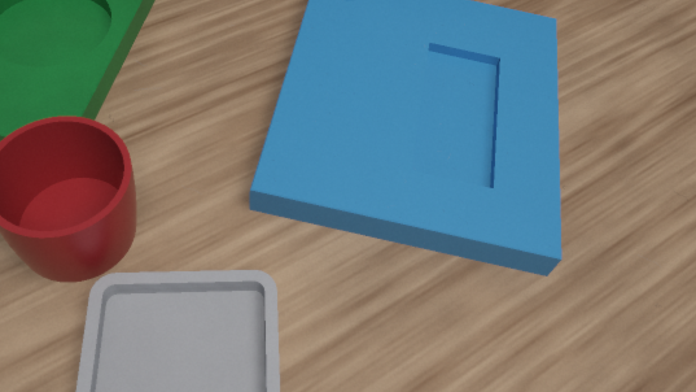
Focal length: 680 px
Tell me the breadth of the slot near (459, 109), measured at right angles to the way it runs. 0.033 m
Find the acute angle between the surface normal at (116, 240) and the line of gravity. 86°
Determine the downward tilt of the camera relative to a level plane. 58°
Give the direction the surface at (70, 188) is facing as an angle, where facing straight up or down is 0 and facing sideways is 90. 0°
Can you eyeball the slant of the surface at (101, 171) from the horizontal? 84°
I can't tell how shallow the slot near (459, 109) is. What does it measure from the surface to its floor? 0.005 m
